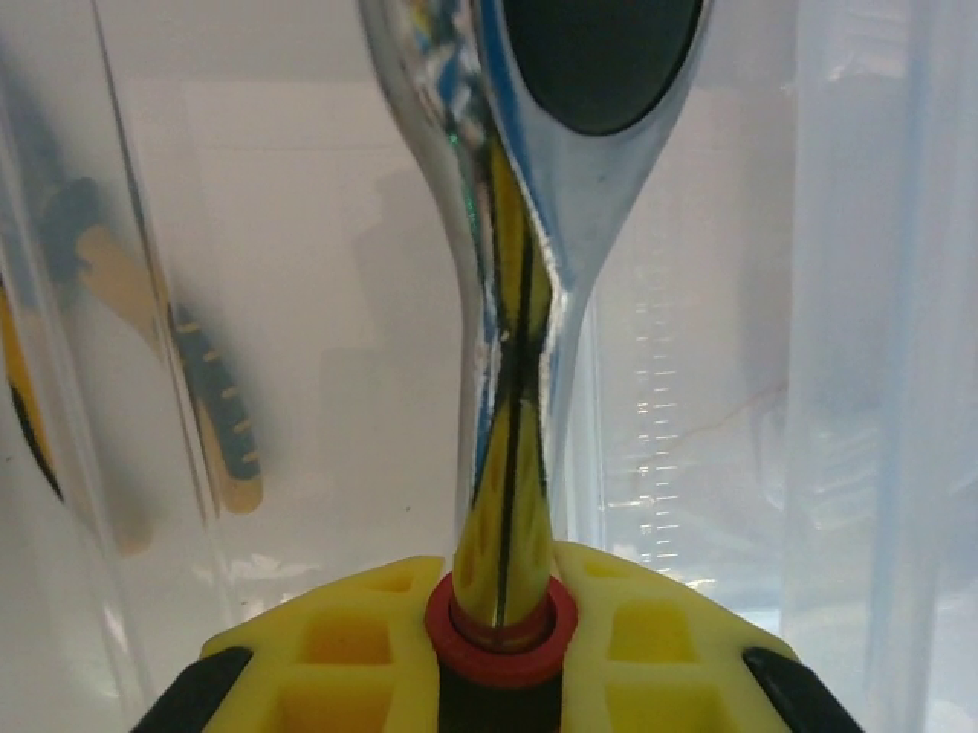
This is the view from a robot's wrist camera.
On the horizontal interval spanning the centers of the chrome wrench at x=512, y=382 and the pliers at x=214, y=420, which end, right or left, is the chrome wrench at x=512, y=382 at?
right
If you subtract the horizontal image position of the pliers at x=214, y=420 from that of the chrome wrench at x=512, y=382, measured from the left edge, is the result positive?
yes
For an observer way out past the chrome wrench at x=512, y=382 and the pliers at x=214, y=420, facing the camera, which would be the background object, the pliers at x=214, y=420 or the chrome wrench at x=512, y=382?
the chrome wrench
